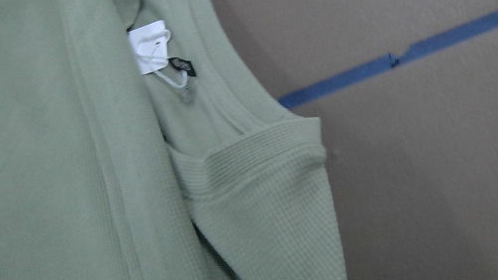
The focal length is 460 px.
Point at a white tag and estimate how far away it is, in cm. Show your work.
Position in the image: (148, 40)
Edges: (135, 53), (166, 42)
Size in pixels = sqrt((166 - 135)**2 + (53 - 42)**2) = 33 px
Actual size ~ 2.2 cm
Distance = focal length * actual size / size in pixels = 460 * 2.2 / 33 = 30.7 cm
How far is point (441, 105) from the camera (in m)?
0.24
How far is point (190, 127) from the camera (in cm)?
27.1
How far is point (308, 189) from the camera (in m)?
0.23
